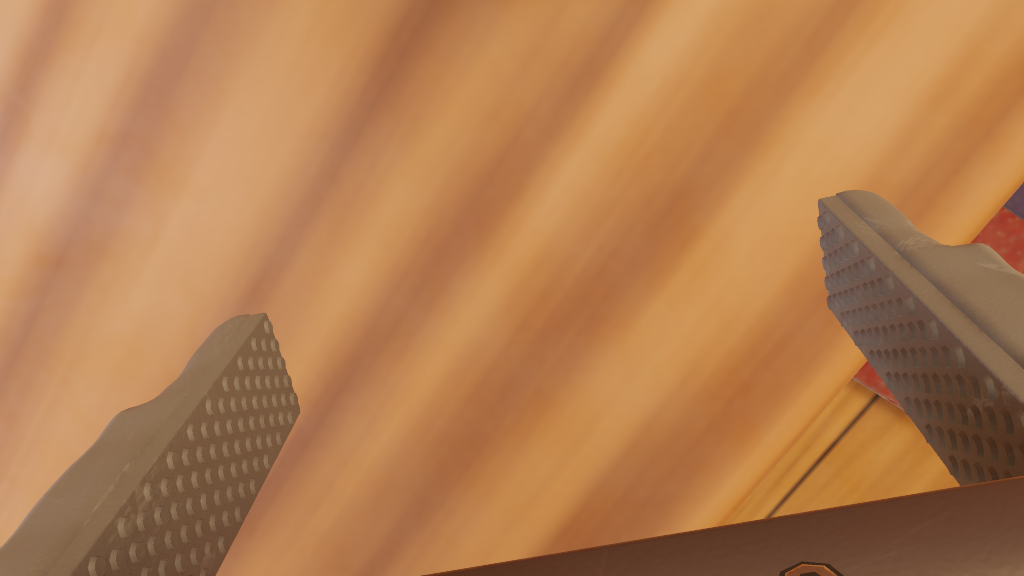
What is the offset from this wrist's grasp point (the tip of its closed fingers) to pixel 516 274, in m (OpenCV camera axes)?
(-0.005, -0.009, 0.116)

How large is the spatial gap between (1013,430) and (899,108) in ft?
0.646

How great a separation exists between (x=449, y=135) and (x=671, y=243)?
0.259ft

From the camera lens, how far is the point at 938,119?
0.277m

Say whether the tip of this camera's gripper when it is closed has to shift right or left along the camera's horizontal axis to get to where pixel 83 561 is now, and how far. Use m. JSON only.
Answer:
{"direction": "left", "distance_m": 0.060}

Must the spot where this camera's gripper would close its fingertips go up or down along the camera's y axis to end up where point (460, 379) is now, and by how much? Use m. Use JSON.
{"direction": "down", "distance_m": 0.027}

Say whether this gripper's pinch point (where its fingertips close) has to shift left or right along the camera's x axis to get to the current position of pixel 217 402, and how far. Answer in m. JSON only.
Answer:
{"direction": "left", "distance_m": 0.057}

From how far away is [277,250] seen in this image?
0.302 m

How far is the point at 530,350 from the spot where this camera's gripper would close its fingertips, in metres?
0.127

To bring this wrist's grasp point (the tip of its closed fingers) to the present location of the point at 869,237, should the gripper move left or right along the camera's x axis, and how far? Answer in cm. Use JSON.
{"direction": "right", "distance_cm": 5.2}

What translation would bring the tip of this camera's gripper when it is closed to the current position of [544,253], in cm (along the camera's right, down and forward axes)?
(0.4, -1.6, 11.3)

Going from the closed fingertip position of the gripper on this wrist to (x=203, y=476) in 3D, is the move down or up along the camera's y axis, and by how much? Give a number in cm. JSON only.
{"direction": "down", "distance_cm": 2.6}

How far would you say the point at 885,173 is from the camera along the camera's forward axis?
0.284 meters

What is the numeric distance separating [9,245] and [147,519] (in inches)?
8.53

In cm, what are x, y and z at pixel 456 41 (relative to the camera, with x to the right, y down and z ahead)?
(-1.7, -7.4, 27.4)

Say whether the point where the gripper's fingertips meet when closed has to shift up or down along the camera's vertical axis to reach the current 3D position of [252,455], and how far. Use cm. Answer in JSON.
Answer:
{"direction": "down", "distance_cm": 2.6}

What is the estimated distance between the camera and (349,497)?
337 mm

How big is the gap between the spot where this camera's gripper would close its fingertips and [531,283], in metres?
0.117

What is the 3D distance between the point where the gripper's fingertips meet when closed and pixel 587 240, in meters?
0.114

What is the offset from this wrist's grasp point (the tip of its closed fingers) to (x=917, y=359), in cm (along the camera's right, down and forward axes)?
(5.2, 0.6, -5.4)
